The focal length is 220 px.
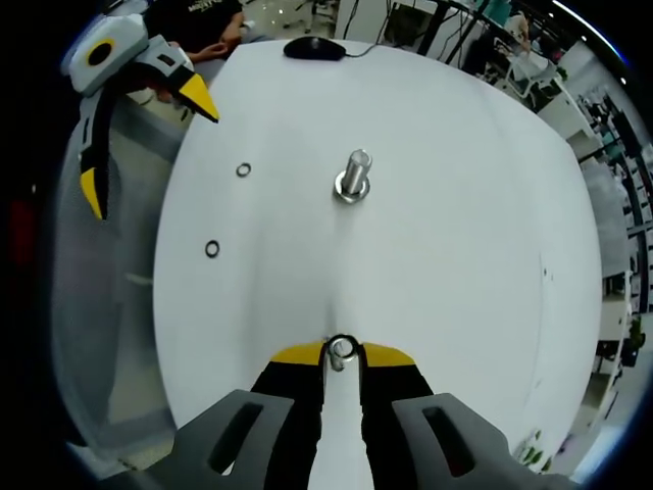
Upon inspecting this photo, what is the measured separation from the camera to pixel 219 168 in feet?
0.719

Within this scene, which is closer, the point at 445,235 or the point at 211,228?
the point at 211,228

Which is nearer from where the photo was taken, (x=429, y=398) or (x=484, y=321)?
(x=429, y=398)

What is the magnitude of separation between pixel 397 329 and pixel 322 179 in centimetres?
17.8

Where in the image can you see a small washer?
(342, 350)

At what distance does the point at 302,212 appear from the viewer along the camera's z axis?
0.218m

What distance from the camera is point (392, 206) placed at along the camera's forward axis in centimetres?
22.9

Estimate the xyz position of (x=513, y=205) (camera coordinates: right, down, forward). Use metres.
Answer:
(0.287, -0.070, 0.253)

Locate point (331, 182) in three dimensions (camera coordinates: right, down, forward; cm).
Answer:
(-0.4, -7.3, 22.7)

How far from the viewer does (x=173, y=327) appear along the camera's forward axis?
0.183 meters

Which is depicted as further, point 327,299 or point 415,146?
point 415,146

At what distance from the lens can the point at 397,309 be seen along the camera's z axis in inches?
8.26

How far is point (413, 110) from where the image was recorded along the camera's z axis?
26.2cm

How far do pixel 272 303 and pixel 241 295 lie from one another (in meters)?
0.034

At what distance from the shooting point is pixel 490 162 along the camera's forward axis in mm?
262

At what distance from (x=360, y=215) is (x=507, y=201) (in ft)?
0.814

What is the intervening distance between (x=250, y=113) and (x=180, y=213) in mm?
161

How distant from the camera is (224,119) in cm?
23.3
